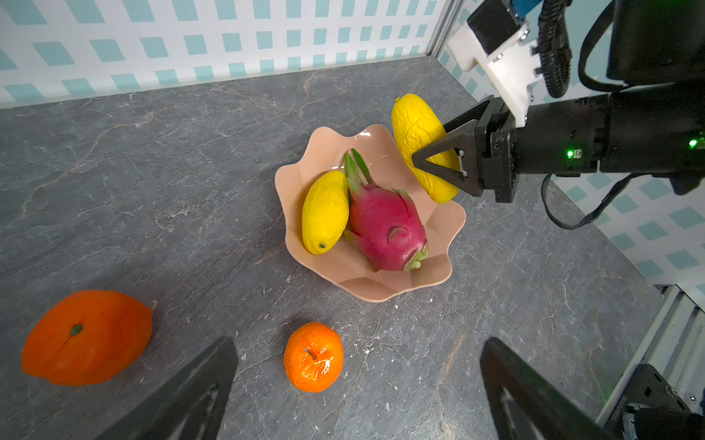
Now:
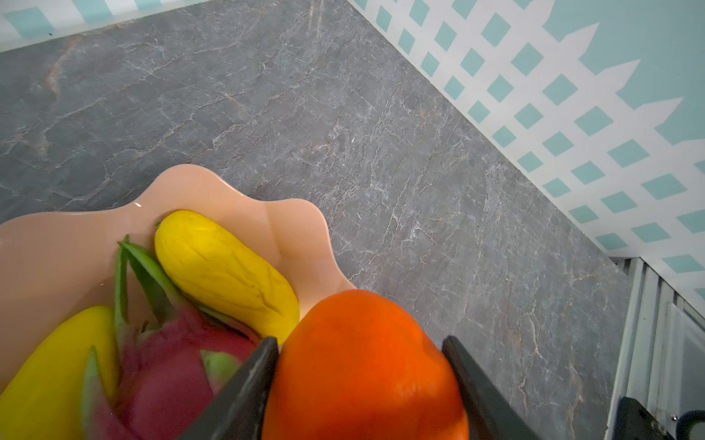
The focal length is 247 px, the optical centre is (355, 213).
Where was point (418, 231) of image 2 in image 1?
[484, 205]
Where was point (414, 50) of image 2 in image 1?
hidden
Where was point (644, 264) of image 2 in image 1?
[681, 291]
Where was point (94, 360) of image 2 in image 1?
[348, 179]
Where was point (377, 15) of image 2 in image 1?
[467, 84]
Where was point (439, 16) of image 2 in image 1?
hidden
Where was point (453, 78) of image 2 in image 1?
hidden
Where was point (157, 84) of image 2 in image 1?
[347, 97]
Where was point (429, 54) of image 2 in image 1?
hidden
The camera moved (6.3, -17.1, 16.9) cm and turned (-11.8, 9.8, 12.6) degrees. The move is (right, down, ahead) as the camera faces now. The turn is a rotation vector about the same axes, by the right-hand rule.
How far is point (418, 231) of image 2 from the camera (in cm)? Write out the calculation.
Match in image 1: (484, 205)
Lens distortion: small
Corrected for the turn = (484, 205) rotated by (11.8, -9.8, -12.6) degrees = (428, 133)
Parallax in y = 133 − 231 = -98 px
Pixels from centre = 133 − 213 = -80 px
Depth = (focal length × move down − pixels from centre × move ahead) ÷ parallax = (247 × (-17.1) − (-80) × 16.9) ÷ (-98) = (-4223.7 − (-1352)) ÷ (-98) = -2871.7 ÷ (-98) = 29.3 cm
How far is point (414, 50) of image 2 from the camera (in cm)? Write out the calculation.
Match in image 1: hidden, so can't triangulate
Depth ≈ 45.7 cm
